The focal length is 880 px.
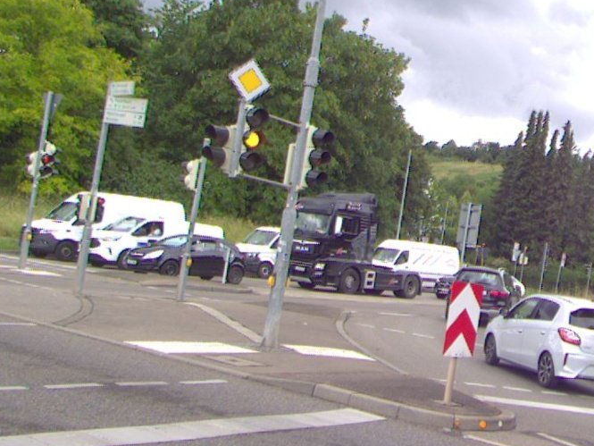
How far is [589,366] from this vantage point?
502 inches

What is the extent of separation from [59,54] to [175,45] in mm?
16750

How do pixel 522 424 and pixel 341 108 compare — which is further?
pixel 341 108

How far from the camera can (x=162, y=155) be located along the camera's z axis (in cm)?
5900

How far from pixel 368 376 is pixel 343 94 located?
51277mm

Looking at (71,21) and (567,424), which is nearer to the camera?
(567,424)

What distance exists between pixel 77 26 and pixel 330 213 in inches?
1024

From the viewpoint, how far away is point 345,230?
3401cm

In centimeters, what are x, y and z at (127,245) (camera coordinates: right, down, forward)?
(-551, 77, 3237)

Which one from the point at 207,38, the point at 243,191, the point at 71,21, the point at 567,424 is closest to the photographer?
the point at 567,424

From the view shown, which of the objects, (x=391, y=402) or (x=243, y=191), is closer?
(x=391, y=402)

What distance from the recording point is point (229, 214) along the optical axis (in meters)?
57.9

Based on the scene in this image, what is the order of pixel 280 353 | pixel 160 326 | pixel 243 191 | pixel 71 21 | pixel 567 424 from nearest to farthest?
pixel 567 424 < pixel 280 353 < pixel 160 326 < pixel 71 21 < pixel 243 191

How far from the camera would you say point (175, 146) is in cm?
6048

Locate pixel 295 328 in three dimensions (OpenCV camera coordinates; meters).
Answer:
(0.01, 1.87, 16.67)

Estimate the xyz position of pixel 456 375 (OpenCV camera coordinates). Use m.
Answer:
(2.40, 2.22, 13.15)

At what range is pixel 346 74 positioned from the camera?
196 ft

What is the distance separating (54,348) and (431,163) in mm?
63748

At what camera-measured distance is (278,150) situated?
57.3 m

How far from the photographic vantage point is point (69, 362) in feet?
32.9

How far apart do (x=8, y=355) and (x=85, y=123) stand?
143ft

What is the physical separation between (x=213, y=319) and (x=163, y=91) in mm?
50342

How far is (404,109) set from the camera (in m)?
63.3
